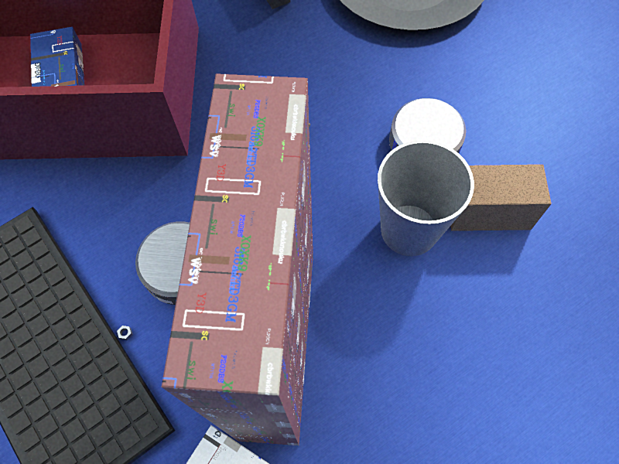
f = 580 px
(1) I need to know if the keyboard at (64, 362) is closer than 40 centimeters to the camera. Return a boolean.
Solution: false
(2) Which is more close to camera, the cup at (421, 194) or the box at (247, 264)?
Solution: the box
(3) When you look at this picture and think about how far things are from the camera, which would you say is nearer, point (285, 151) or point (173, 247)?
Solution: point (285, 151)
(4) Identify the one closer to the camera: point (111, 104) or point (123, 5).
Solution: point (111, 104)
(5) Tell me the distance from the viewpoint to point (5, 37).
Solution: about 77.5 centimeters
(6) Depth to point (61, 121), please.
Solution: about 63.0 centimeters
(7) Depth reading at point (97, 5)?
Solution: about 72.8 centimeters
